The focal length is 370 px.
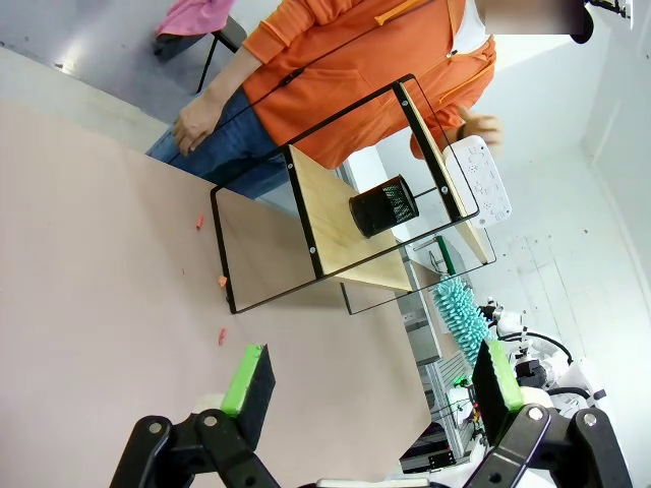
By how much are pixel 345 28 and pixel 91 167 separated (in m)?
0.499

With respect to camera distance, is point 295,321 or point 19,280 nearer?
point 19,280

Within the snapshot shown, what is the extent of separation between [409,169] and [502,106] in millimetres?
907

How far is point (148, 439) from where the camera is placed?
91 millimetres

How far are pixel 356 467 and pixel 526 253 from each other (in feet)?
10.849

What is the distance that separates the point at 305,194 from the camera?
0.495m

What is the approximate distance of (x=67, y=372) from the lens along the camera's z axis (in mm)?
273

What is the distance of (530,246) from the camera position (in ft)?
10.722

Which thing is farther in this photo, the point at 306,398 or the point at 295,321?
the point at 295,321

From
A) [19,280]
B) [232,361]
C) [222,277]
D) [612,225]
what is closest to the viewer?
[19,280]

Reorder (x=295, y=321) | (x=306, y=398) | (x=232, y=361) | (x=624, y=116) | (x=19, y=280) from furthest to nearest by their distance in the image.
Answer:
(x=624, y=116), (x=295, y=321), (x=306, y=398), (x=232, y=361), (x=19, y=280)

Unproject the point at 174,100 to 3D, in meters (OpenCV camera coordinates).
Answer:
(-0.923, -0.913, 1.998)

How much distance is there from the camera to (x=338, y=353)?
0.738 meters

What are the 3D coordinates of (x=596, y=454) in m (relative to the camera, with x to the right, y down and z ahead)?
(0.072, 0.055, 0.068)

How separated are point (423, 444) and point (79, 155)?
225.8 centimetres

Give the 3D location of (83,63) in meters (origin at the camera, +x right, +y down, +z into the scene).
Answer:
(-1.215, -0.935, 1.400)

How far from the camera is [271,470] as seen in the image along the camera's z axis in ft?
1.464

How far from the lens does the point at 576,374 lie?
875mm

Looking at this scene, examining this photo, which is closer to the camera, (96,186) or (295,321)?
(96,186)

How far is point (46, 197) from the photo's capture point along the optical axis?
31.1 cm

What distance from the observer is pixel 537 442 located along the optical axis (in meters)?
0.078

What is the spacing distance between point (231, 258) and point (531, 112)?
289.3 cm

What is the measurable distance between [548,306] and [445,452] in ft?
6.744
